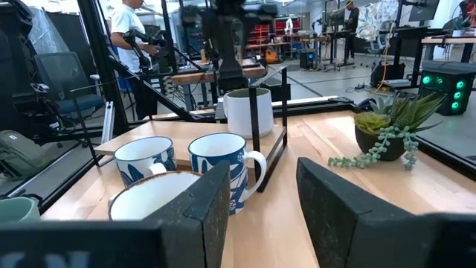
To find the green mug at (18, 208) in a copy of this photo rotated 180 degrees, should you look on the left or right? Right.
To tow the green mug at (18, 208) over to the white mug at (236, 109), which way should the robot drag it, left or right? Right.
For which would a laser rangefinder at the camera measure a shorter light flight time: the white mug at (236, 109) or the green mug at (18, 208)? The green mug.
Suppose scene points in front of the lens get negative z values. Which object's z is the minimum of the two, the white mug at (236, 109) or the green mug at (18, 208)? The white mug.
